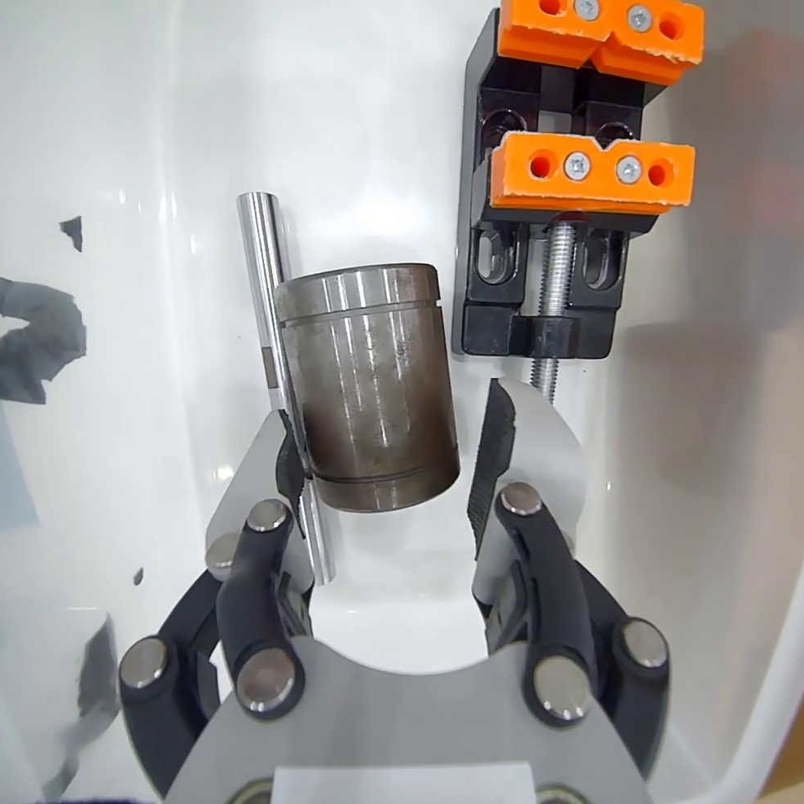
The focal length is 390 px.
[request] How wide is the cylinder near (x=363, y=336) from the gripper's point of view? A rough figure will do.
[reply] My estimate is 5 cm.
